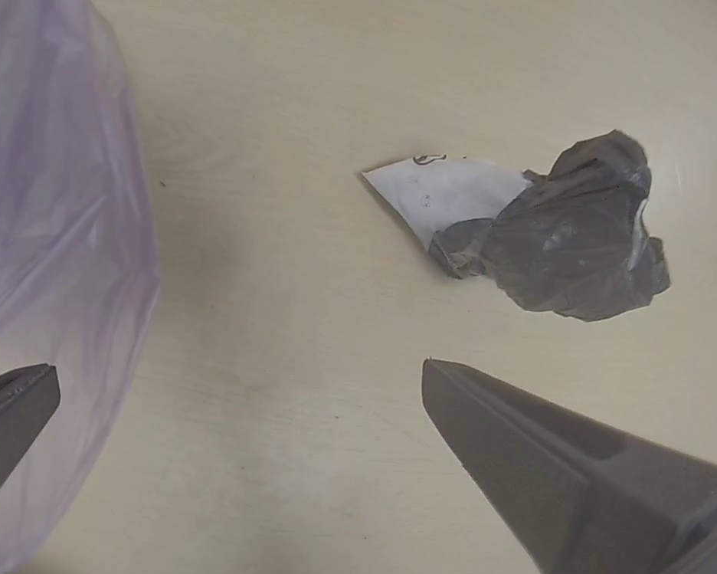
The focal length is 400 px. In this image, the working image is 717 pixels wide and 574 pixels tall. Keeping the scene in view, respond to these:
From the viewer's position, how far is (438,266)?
0.330m

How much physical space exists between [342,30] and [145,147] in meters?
0.218

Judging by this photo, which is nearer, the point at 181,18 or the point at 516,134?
the point at 181,18

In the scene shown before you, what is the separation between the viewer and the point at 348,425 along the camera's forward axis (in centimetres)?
29.1

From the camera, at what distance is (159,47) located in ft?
0.856

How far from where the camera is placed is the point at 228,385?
0.863 ft

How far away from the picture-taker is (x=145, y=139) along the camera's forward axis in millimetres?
253

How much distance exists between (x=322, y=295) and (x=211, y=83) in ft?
0.626

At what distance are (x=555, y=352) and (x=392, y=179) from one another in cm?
21.9

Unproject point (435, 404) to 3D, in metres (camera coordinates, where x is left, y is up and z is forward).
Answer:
(-0.021, -0.031, 0.110)

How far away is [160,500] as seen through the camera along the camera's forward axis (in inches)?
9.41

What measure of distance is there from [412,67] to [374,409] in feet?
0.979

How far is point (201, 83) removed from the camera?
0.273m

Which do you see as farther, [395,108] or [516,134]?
[516,134]

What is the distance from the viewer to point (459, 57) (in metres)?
0.374

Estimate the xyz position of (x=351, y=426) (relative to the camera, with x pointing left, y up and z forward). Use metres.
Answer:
(0.002, -0.099, 0.291)

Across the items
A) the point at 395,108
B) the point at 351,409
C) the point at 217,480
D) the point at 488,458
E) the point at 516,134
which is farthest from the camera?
the point at 516,134

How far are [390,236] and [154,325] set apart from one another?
0.187m

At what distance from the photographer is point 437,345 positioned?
0.322 m

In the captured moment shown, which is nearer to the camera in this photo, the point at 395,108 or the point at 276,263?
the point at 276,263

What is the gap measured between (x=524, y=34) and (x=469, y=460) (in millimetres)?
497

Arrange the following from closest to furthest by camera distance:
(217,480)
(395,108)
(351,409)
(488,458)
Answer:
(488,458) → (217,480) → (351,409) → (395,108)

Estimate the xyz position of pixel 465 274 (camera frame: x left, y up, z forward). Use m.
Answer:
(-0.082, 0.007, 0.318)
